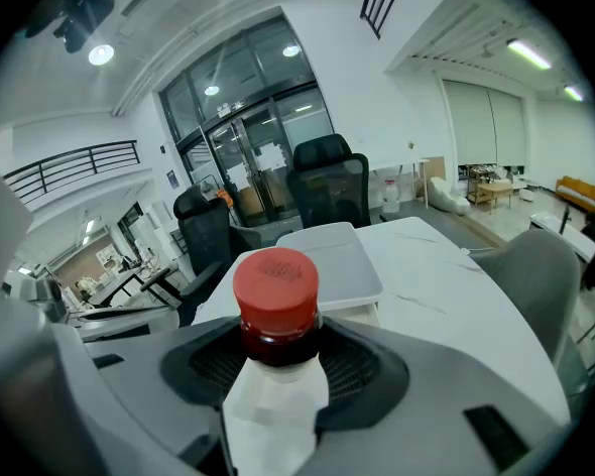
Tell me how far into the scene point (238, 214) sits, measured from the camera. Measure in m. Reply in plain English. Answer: In camera coordinates, point (238, 214) has a depth of 3.38 meters.
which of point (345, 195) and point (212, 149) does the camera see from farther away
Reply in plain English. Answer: Between point (212, 149) and point (345, 195), the one that lies farther from the camera is point (212, 149).
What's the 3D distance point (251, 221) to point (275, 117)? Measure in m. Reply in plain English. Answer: The 3D distance between point (251, 221) and point (275, 117) comes to 2.26 meters.
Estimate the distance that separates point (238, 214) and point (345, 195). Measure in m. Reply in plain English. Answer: Measured point to point, point (238, 214) and point (345, 195) are 3.01 meters apart.
